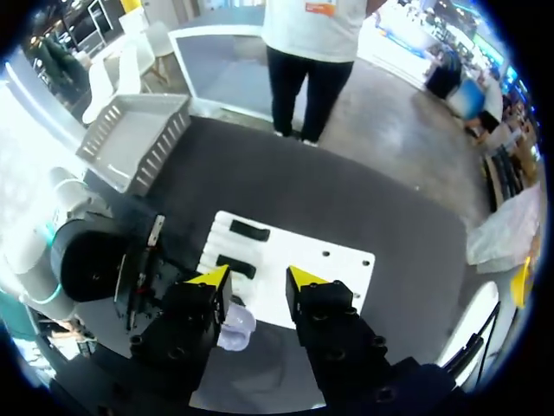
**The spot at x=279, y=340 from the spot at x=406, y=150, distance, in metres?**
1.61 metres.

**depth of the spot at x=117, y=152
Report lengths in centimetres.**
37 centimetres.

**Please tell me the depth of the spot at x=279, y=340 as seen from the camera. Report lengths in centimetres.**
25 centimetres.

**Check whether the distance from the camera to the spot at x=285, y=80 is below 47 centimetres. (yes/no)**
No.

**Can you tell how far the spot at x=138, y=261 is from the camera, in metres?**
0.13 metres.

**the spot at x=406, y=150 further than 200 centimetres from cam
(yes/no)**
No.

